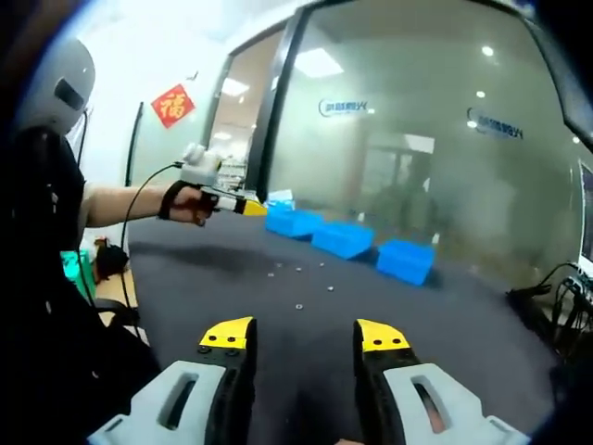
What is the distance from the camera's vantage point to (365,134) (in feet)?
2.253

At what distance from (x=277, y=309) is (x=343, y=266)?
21.1 cm

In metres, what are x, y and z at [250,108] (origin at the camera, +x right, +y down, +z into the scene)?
(-0.508, -1.114, 1.510)

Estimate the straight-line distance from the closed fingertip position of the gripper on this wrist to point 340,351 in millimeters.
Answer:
80

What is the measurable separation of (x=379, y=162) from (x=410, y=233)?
0.927 ft

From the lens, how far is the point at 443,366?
132 millimetres

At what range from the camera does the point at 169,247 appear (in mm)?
315

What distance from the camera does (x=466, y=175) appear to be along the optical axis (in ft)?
1.543

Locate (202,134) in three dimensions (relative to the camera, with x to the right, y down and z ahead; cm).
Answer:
(-96.6, -88.1, 150.0)

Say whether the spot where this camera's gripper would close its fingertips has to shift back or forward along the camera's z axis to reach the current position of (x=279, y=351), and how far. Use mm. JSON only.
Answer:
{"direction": "forward", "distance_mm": 28}

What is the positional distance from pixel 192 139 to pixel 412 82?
68.66 inches

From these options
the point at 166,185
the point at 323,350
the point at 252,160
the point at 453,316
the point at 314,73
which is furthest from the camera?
the point at 252,160

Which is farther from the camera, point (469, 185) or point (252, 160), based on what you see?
point (252, 160)

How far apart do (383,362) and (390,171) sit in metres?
0.697

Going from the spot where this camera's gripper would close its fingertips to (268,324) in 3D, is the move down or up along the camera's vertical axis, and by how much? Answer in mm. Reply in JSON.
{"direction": "down", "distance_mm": 47}

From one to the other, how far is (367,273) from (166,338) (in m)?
0.357

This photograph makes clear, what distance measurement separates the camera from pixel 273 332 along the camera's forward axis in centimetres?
18.1

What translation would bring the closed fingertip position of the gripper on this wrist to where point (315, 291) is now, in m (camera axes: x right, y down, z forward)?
(0.003, 0.037, 0.153)

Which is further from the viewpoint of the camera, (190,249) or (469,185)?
(469,185)

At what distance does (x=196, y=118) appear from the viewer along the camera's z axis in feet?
4.576

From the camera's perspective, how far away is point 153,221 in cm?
44.8

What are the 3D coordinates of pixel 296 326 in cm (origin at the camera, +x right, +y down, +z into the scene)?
(-1.0, 10.7, 19.6)

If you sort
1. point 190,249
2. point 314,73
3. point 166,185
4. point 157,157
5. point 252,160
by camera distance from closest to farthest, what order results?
point 166,185 < point 190,249 < point 314,73 < point 252,160 < point 157,157

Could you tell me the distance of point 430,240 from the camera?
57.7 cm

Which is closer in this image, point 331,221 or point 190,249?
point 190,249

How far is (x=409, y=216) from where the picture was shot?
62.1 centimetres

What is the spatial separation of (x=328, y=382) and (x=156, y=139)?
6.328 feet
